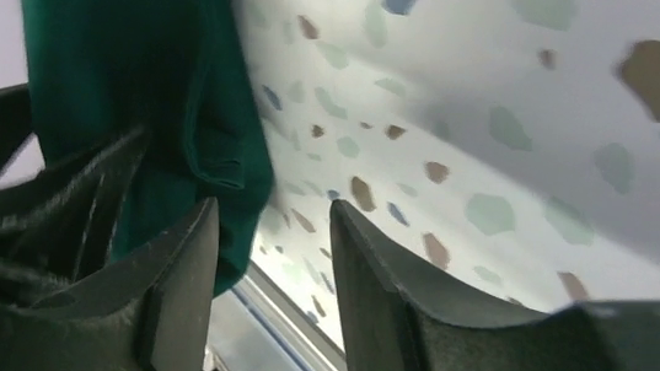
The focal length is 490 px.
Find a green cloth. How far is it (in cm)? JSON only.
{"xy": [133, 43], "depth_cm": 20.0}
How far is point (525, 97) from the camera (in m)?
0.126
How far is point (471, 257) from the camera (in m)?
0.176
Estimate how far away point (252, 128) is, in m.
0.257
